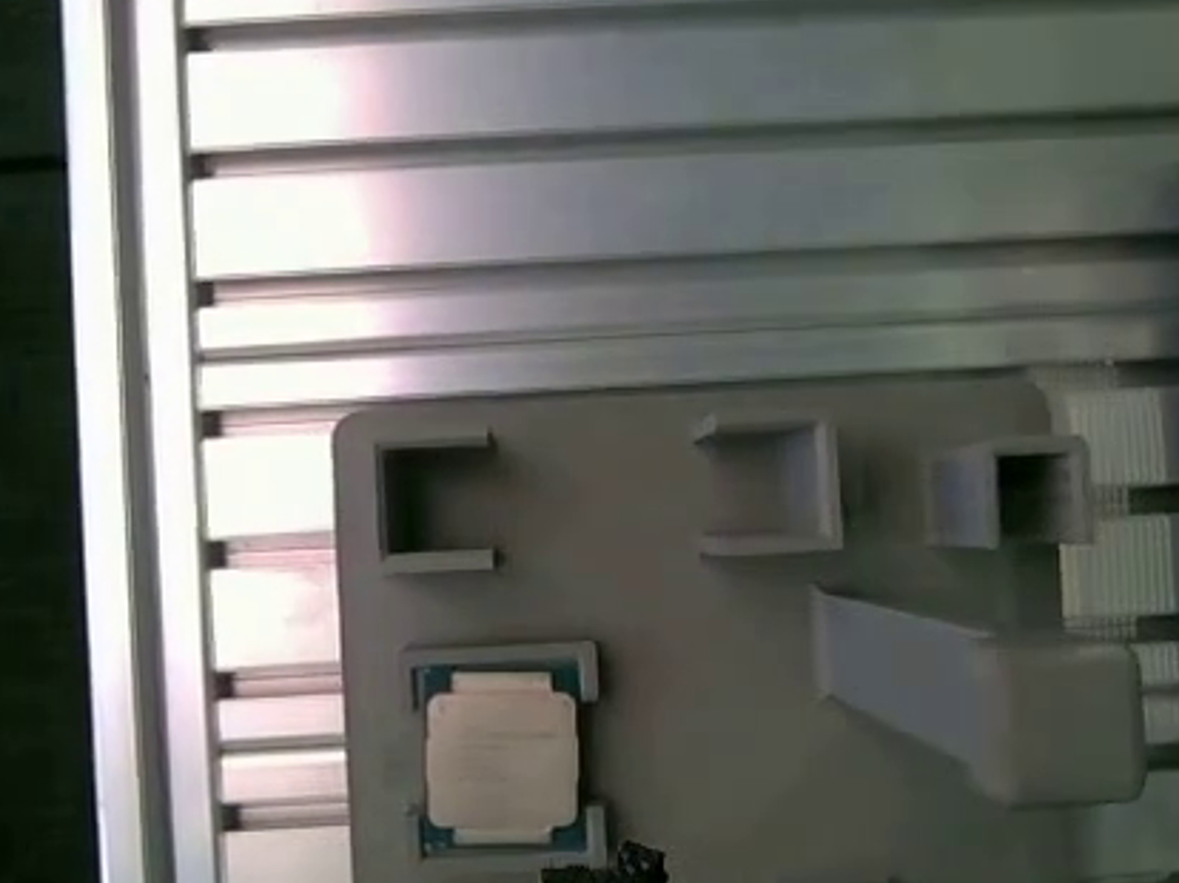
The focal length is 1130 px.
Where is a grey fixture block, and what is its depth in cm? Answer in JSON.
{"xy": [1018, 488], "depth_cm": 32.7}
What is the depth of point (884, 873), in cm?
33.7
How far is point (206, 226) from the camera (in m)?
0.35
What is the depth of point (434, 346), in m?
0.35
